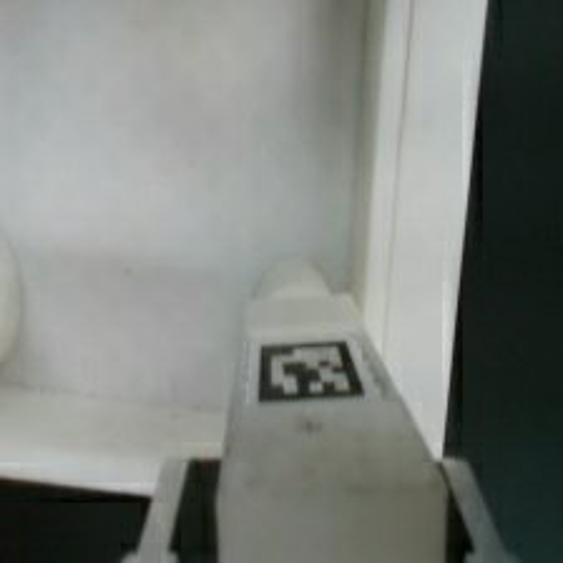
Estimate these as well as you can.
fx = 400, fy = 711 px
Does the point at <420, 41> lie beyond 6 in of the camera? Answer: no
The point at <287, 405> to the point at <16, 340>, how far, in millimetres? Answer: 127 mm
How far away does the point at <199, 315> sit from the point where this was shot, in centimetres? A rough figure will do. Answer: 15 cm
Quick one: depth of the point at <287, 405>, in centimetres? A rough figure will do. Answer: 7 cm
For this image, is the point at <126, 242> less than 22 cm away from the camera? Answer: yes
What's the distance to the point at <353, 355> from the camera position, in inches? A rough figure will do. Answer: 3 in
